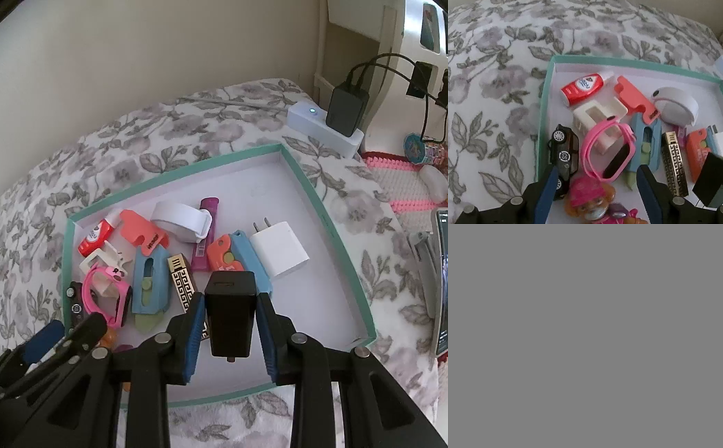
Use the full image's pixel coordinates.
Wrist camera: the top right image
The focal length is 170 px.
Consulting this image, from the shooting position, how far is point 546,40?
255 millimetres

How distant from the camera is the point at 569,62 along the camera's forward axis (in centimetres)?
21.5

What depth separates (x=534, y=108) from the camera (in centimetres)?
20.3

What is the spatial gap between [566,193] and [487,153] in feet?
0.356

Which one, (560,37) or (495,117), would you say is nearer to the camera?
(495,117)

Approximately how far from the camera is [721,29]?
395 millimetres

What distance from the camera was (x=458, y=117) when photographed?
7.42 inches

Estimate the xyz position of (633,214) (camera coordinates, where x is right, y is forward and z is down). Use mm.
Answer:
(46, 139, 99)

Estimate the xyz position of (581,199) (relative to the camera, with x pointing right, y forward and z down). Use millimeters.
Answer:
(-4, 131, 74)

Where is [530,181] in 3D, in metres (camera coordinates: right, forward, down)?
(-0.060, 0.165, 0.073)

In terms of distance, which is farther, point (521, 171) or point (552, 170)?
point (521, 171)

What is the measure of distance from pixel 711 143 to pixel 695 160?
3.1 cm

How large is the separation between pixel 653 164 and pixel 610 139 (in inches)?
2.21

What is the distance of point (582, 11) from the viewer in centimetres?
30.8

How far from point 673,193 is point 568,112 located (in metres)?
0.156

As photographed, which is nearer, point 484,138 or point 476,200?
point 476,200

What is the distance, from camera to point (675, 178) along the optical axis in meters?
0.155

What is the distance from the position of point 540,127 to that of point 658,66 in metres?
0.178

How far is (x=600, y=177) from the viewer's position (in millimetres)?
156

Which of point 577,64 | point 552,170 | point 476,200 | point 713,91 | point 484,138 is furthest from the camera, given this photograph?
point 713,91

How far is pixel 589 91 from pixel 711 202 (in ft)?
0.596

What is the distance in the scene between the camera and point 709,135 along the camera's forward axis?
0.170 meters

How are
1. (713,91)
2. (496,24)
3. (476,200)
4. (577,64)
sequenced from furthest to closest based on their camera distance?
(496,24) > (713,91) > (577,64) > (476,200)
